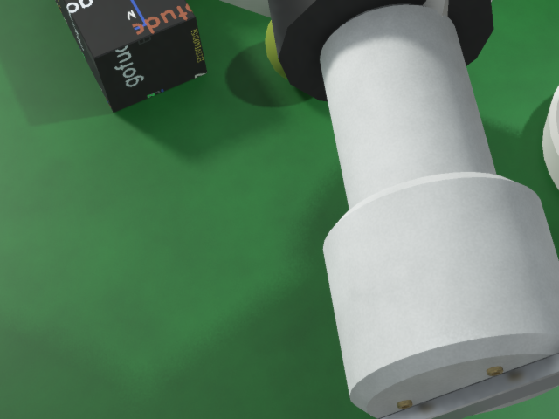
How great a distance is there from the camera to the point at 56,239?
663 mm

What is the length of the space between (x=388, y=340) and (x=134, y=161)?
0.43 meters

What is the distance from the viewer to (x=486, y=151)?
0.33 metres

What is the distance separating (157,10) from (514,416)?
14.27 inches

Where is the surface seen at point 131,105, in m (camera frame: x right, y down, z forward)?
(-0.109, -0.077, 0.717)

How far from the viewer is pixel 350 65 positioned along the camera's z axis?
0.34 meters

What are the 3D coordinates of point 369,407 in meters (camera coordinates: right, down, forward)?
(0.029, 0.063, 0.308)

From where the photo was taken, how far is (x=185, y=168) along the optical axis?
68.6cm

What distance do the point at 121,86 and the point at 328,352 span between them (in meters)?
0.24

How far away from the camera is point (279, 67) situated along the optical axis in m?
0.69

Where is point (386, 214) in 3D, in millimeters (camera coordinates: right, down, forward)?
(33, 1, 302)

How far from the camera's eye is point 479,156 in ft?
1.07

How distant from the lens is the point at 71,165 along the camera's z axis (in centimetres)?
69.4

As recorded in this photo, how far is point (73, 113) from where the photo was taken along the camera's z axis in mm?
718

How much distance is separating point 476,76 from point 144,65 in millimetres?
242

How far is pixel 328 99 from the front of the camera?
358mm
